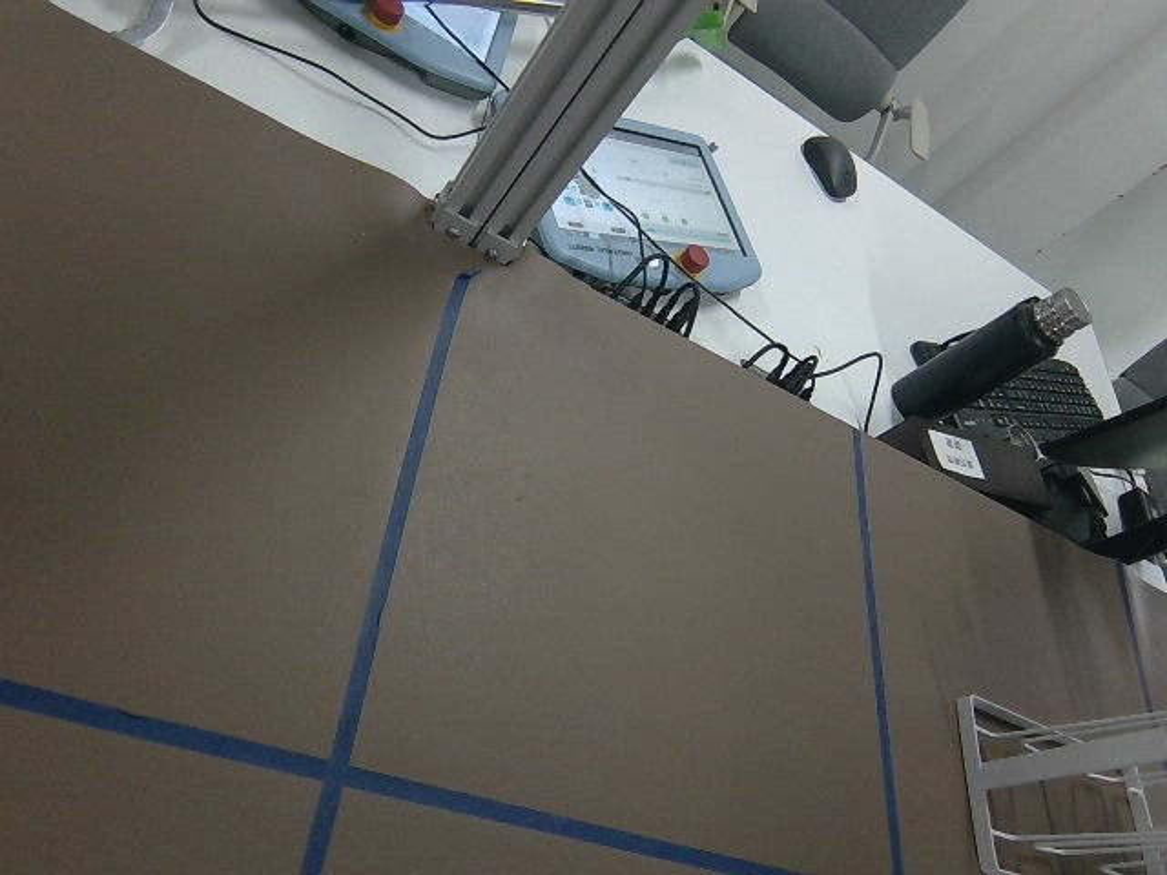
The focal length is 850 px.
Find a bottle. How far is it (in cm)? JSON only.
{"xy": [1031, 329], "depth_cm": 92.4}
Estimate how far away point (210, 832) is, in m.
0.372
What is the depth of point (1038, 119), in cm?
223.6
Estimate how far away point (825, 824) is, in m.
0.558
